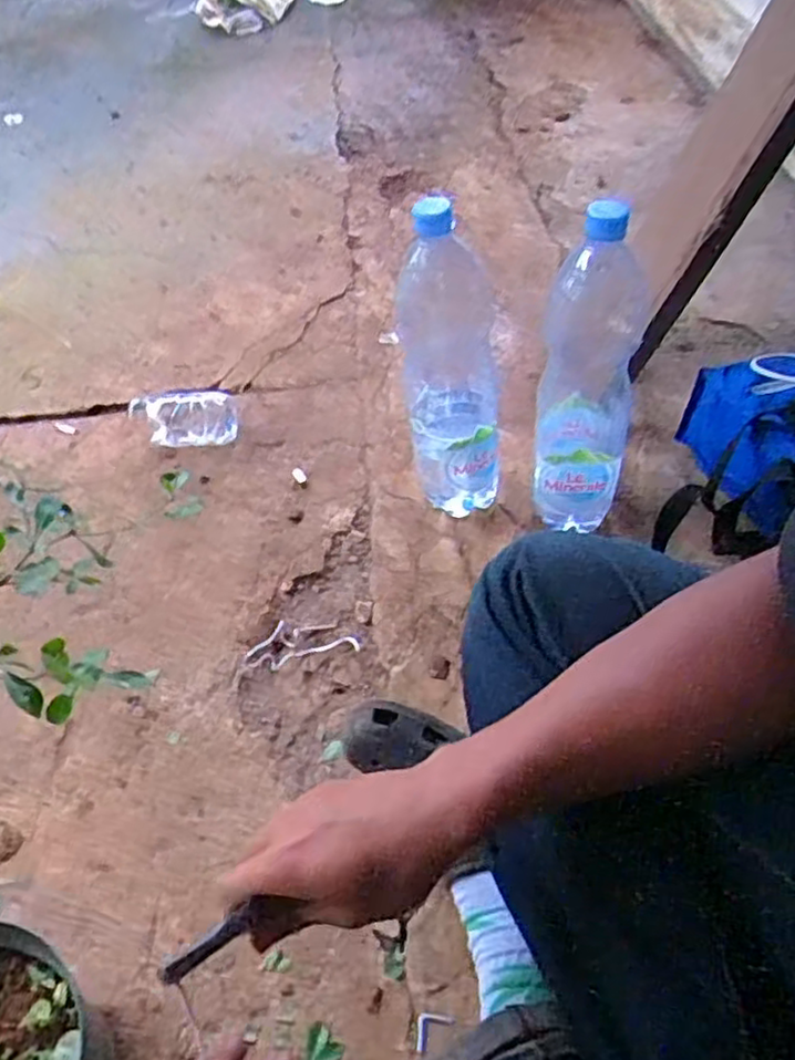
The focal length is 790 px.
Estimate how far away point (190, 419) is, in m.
0.953
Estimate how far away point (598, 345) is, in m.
0.681
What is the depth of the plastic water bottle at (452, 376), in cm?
77.0
